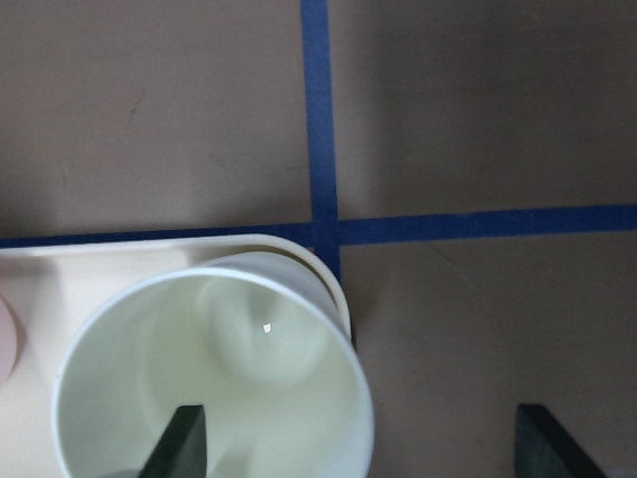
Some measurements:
What's the distance to the point at (2, 288) from the camera position (metres)? Round it.
0.21
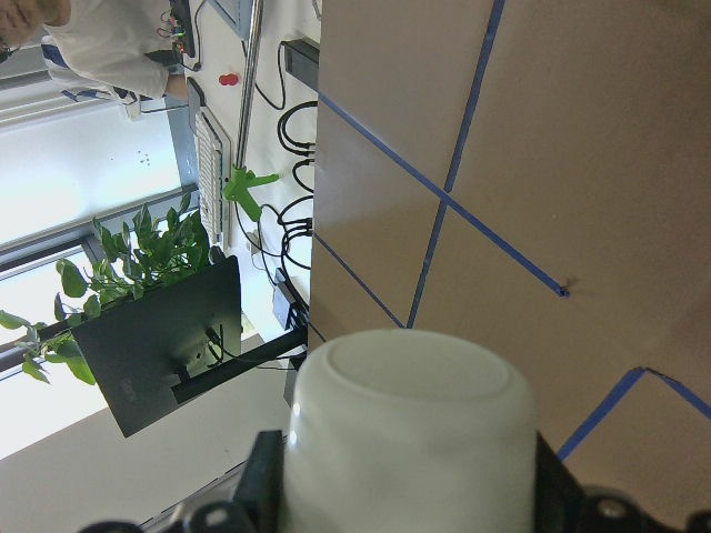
What's the distance to the point at (359, 360) from the camera position (metres)? Round it.
0.13
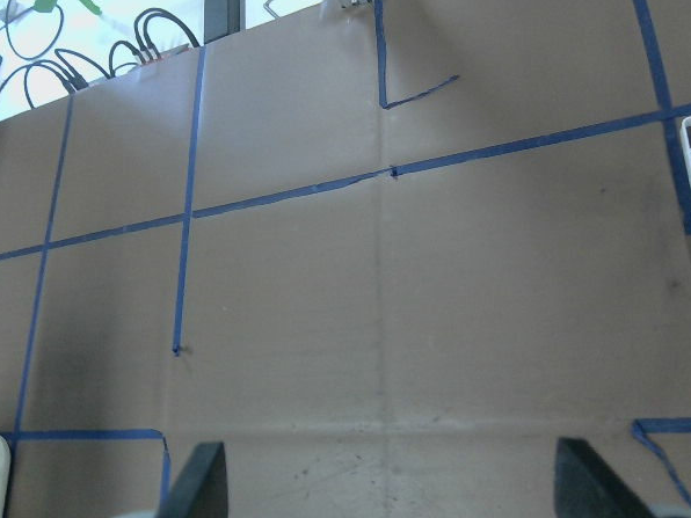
What's the distance to the point at (86, 241) from the camera position (metres)? Round it.
0.69
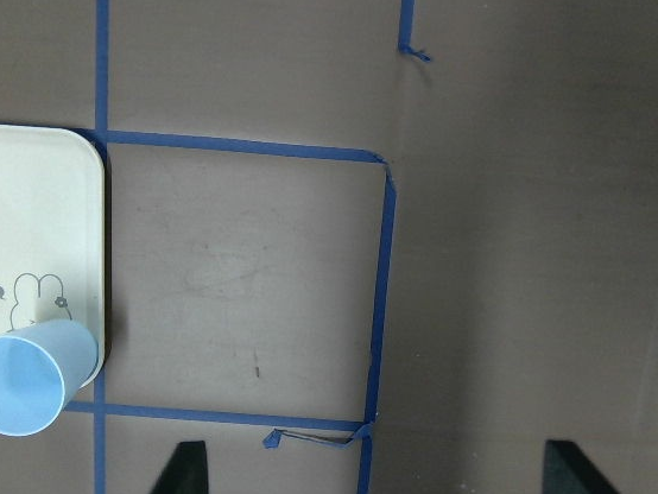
What's the distance to the point at (640, 93) from the camera position (metres)? Round it.
0.44
